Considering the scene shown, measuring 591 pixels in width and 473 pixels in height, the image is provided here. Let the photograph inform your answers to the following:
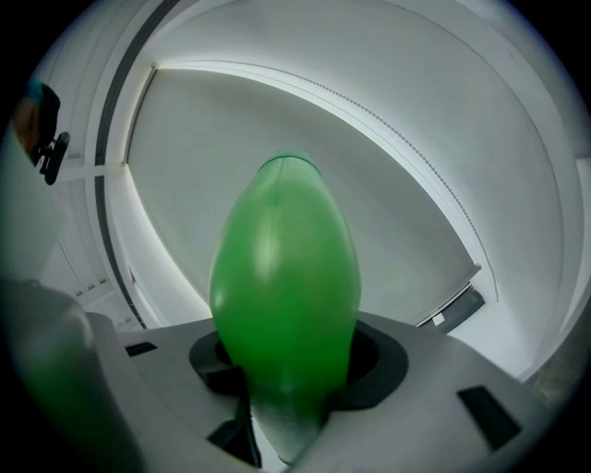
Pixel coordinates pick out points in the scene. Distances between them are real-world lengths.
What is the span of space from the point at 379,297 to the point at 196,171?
61.8 cm

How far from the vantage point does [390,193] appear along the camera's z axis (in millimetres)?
224

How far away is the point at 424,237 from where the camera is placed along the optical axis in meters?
0.218

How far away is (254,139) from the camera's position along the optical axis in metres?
0.278

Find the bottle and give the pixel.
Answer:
(284, 276)

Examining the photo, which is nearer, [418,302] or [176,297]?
[418,302]

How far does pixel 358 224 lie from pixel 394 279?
0.480 feet

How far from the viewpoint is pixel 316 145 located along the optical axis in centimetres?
24.4

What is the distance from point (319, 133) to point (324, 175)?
0.280 ft

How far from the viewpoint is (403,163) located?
201 mm

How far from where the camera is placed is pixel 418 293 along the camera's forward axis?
0.243 m

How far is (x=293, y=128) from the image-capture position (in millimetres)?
247

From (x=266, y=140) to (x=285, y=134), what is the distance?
4.7 cm

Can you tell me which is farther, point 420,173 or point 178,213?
point 178,213

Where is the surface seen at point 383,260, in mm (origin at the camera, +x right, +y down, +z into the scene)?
(179, 49, 257)

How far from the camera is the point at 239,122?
0.910 feet

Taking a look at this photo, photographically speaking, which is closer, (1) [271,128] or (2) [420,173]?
(2) [420,173]

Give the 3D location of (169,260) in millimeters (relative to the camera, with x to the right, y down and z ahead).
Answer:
(-635, 120, 555)
